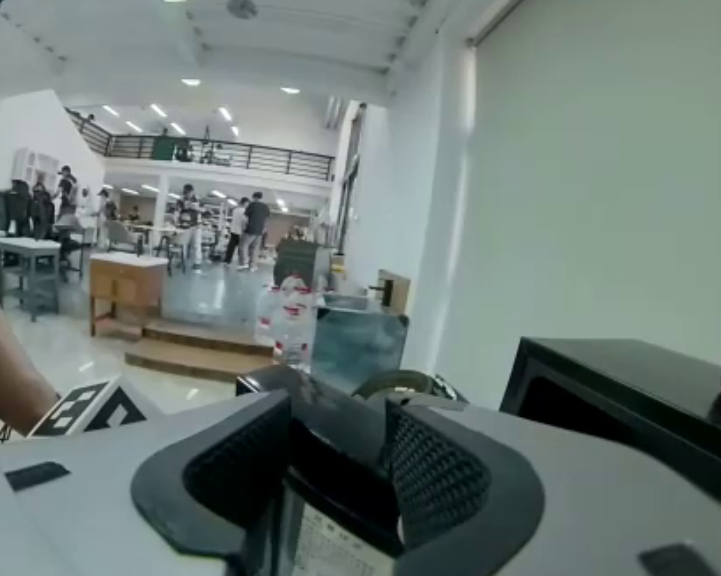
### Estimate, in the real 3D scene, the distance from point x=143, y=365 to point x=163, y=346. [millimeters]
240 millimeters.

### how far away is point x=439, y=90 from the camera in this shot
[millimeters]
1276 millimeters.

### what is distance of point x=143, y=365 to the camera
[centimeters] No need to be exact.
155 centimeters.

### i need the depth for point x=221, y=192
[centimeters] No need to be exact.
357 centimeters.

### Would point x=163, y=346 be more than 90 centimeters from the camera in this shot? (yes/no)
Yes.

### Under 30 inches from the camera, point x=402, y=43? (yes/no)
No.

